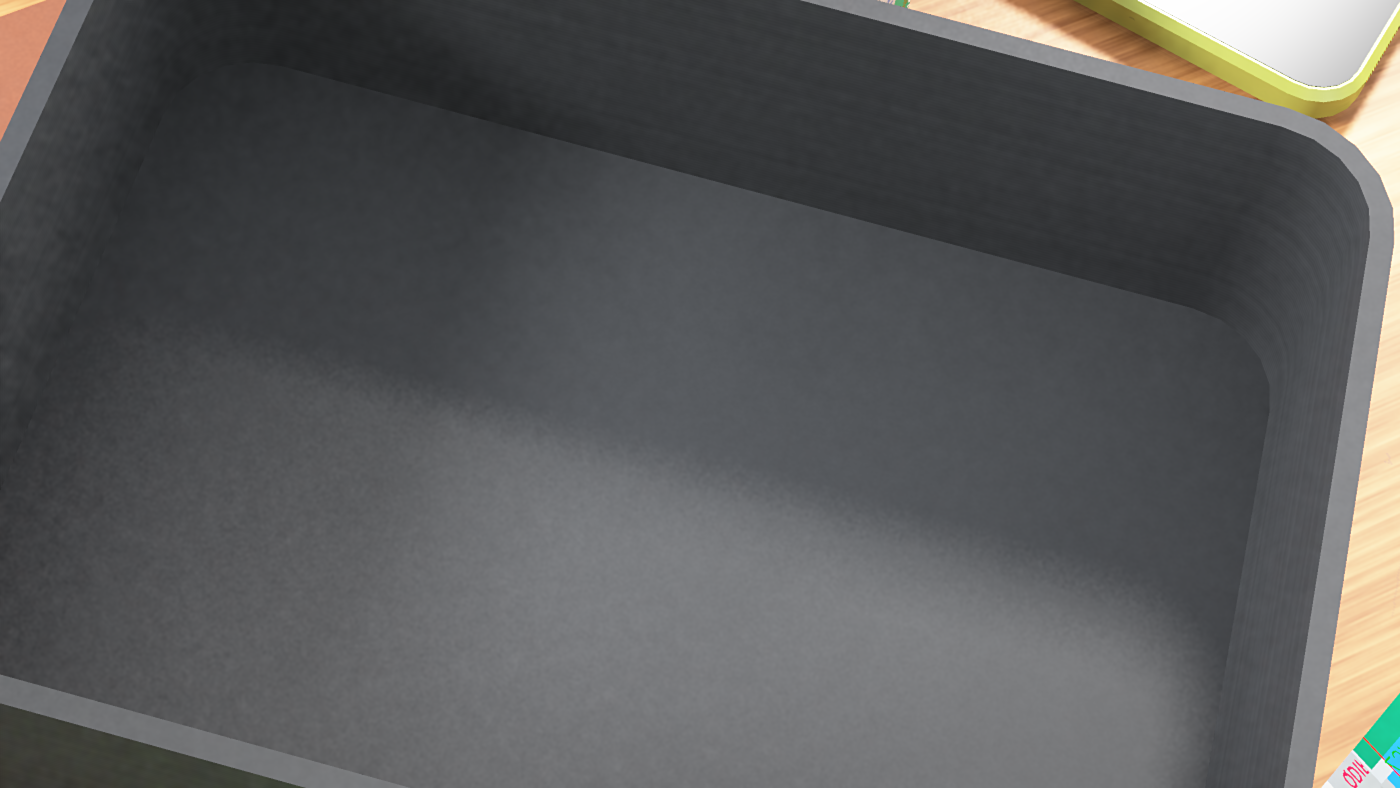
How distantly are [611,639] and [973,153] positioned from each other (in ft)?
0.316

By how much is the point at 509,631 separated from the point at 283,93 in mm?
105

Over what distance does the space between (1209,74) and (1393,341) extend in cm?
6.0

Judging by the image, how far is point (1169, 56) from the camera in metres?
0.484

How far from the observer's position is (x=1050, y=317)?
17.79 inches

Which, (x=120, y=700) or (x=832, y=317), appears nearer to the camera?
(x=120, y=700)

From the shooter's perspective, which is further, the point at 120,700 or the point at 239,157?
the point at 239,157

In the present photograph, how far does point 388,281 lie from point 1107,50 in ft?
0.447

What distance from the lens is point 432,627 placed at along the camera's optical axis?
16.33 inches

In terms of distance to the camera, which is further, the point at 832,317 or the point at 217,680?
the point at 832,317

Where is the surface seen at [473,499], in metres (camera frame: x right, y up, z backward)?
(-0.035, -0.016, -0.426)

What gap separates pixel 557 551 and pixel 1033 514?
0.250 ft

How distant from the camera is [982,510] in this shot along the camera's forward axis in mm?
433

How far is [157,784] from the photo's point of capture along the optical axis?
0.358 meters

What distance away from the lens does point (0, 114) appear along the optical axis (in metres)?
0.456

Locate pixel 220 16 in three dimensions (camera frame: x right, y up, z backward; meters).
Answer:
(-0.079, 0.062, -0.449)

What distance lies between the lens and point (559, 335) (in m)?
0.442

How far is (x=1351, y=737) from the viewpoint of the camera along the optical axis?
0.424 meters

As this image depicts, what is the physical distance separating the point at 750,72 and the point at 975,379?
0.063 metres

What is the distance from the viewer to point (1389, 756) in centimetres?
33.6

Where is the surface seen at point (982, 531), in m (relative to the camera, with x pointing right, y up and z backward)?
(0.045, -0.022, -0.431)
